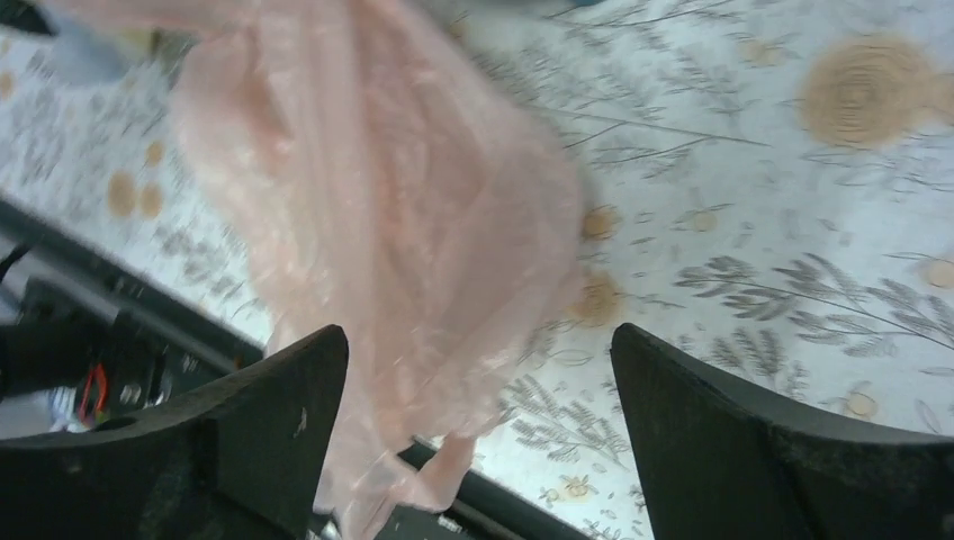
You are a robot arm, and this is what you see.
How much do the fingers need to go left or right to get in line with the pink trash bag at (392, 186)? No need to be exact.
5 centimetres left.

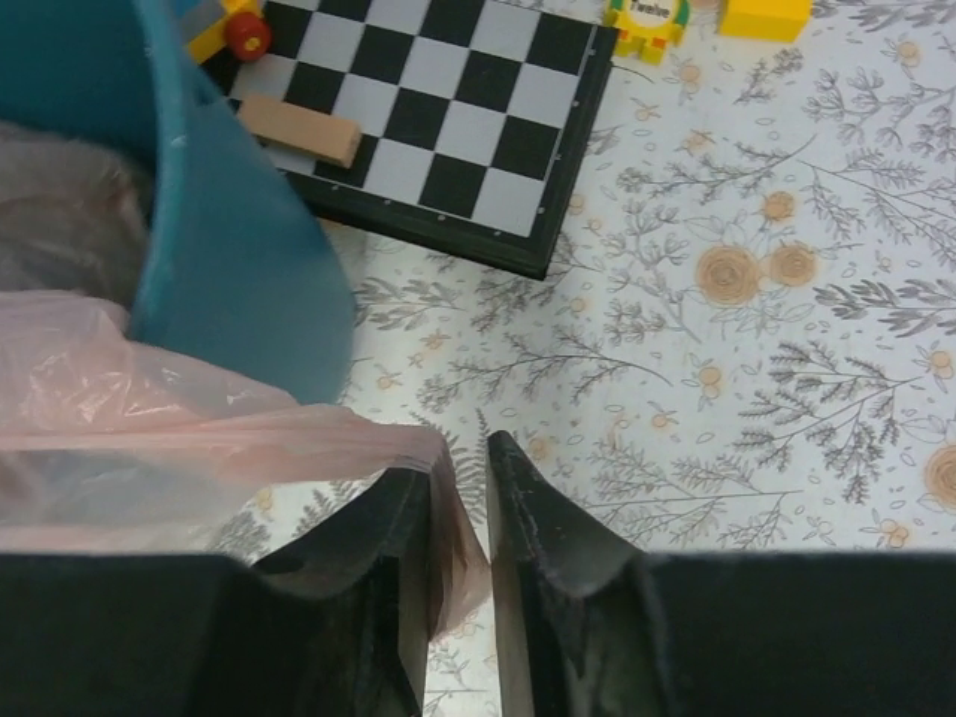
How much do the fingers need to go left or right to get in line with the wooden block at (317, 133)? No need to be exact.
9 centimetres left.

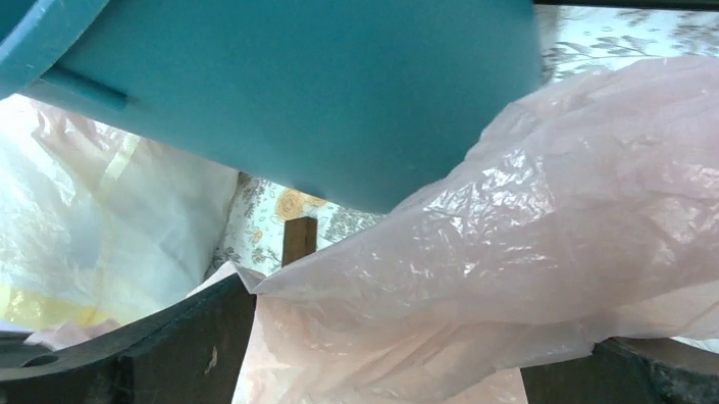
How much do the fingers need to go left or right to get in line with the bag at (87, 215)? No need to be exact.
22 centimetres left.

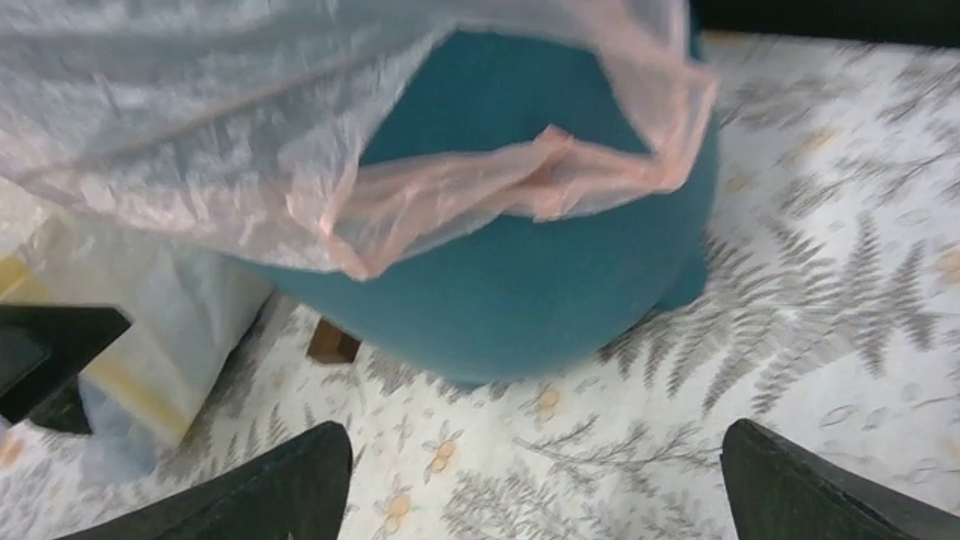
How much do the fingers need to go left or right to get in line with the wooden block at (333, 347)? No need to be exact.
13 centimetres left.

